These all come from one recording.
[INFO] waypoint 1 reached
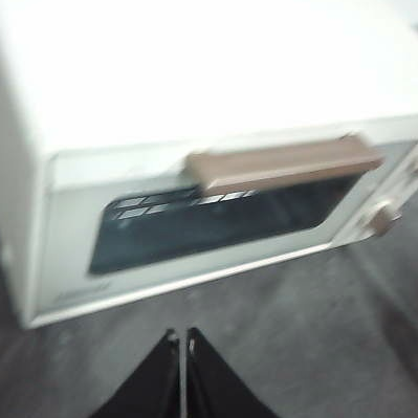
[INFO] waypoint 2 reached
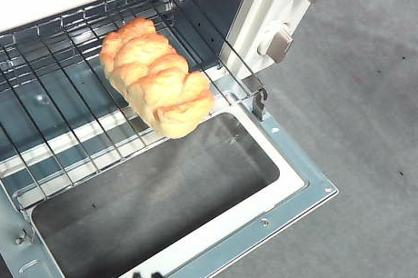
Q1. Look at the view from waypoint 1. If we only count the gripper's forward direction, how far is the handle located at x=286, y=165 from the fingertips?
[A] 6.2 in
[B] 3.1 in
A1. A

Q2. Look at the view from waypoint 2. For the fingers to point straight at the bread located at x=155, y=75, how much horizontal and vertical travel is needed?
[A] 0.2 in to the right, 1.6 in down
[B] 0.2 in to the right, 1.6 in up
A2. B

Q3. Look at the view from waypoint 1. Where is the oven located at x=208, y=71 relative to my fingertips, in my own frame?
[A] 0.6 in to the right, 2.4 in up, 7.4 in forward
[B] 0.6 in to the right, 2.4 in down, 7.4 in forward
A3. A

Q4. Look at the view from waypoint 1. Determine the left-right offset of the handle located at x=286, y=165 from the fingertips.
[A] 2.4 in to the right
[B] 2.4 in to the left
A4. A

